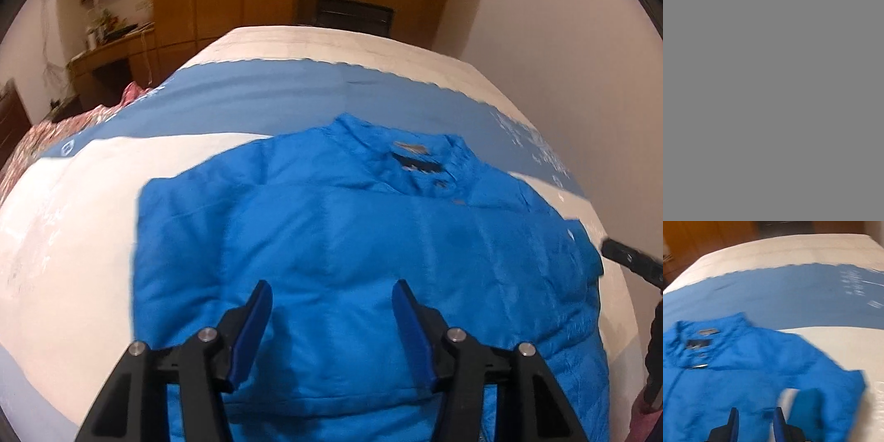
1. Which object has the greater depth, the jacket at [697, 390] or the teal knit cuff at [806, 404]?
the jacket
2. i need the depth for the point at [808, 247]
roughly 669 millimeters
3. How far is the point at [680, 232] beyond the point at [872, 270] as seen from the camera?
roughly 1206 millimeters
4. What's the camera depth reading for the point at [708, 416]?
roughly 168 millimeters
